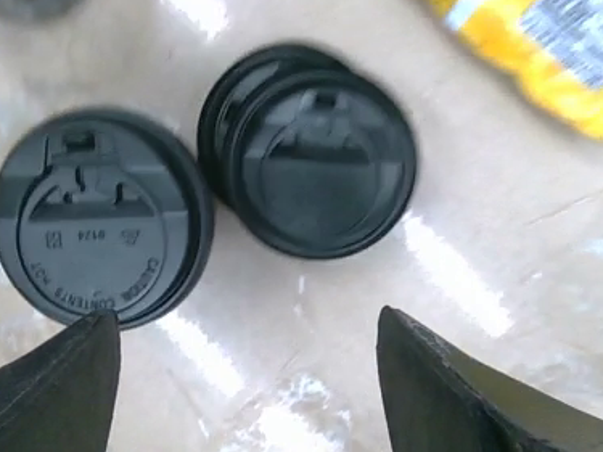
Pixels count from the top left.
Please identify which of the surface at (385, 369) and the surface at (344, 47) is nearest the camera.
Depth-wise, of the surface at (385, 369) and the surface at (344, 47), the nearer is the surface at (385, 369).

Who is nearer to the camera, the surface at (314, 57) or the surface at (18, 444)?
From the camera's viewpoint, the closer of the surface at (314, 57) and the surface at (18, 444) is the surface at (18, 444).

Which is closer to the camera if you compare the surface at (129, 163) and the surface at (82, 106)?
Comparing the surface at (129, 163) and the surface at (82, 106), the smaller distance from the camera belongs to the surface at (129, 163).

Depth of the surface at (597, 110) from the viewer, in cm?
The camera is separated from the surface at (597, 110) by 31 centimeters.

